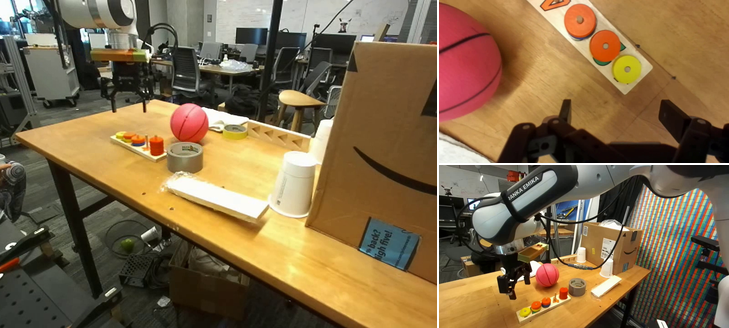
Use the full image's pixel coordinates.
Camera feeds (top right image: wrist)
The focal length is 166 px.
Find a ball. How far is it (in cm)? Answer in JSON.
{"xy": [468, 65], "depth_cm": 15.1}
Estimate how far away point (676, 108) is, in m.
0.14
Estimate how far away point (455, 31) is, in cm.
14.4
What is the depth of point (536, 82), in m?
0.24
